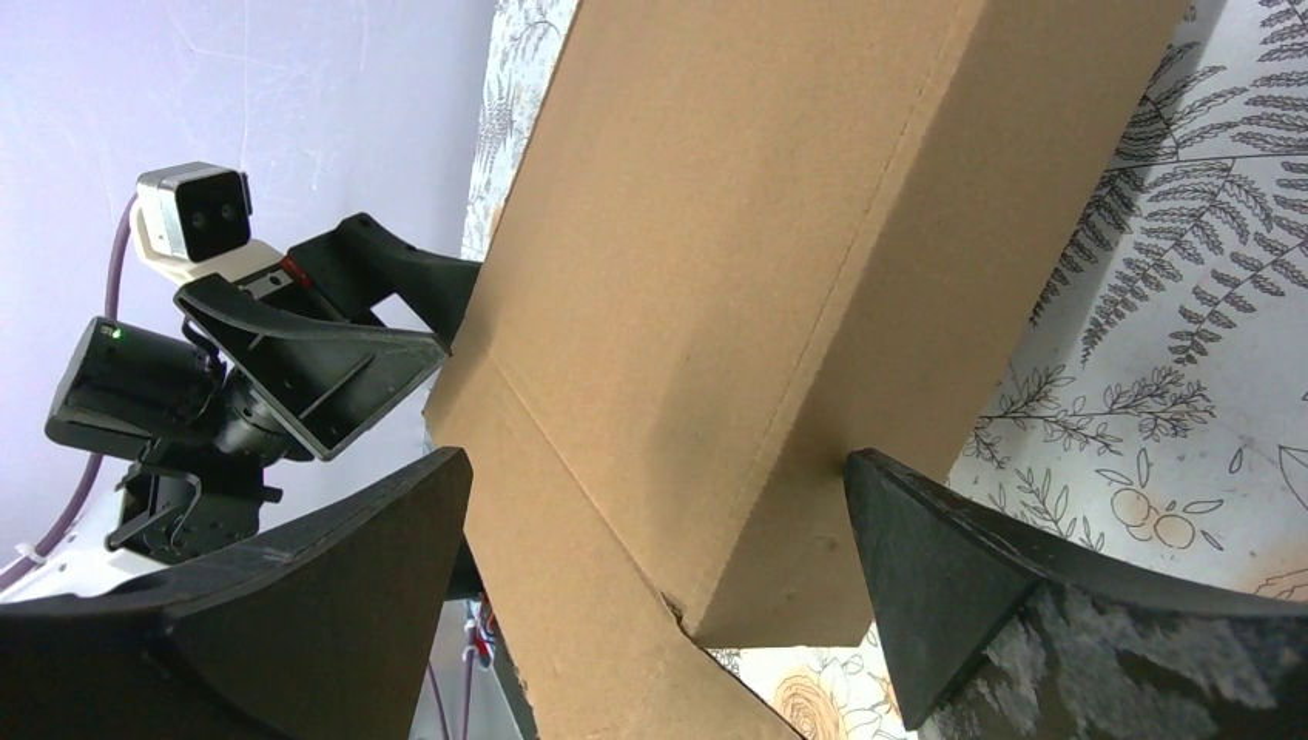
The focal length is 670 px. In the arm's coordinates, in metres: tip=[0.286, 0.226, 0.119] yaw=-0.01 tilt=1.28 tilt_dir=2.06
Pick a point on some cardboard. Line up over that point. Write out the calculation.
Cardboard: pixel (810, 170)
Going straight down, the gripper lands at: (707, 459)
Error right in the image ≈ 0.024 m
Error up in the image ≈ 0.064 m
Image right, in the arm's axes = (cos(yaw), sin(yaw)) = (cos(-0.01), sin(-0.01)) = (1.000, -0.010)
Image up, in the arm's axes = (-sin(yaw), cos(yaw)) = (0.010, 1.000)
Move = error right × image right + error up × image up = 0.024 × (1.000, -0.010) + 0.064 × (0.010, 1.000) = (0.025, 0.064) m
Target = tip + move = (0.286, 0.226) + (0.025, 0.064) = (0.311, 0.290) m
Length of the move = √(0.025² + 0.064²) = 0.069 m
Lined up before moving (within 0.02 m)? 0.069 ≥ 0.02, so no
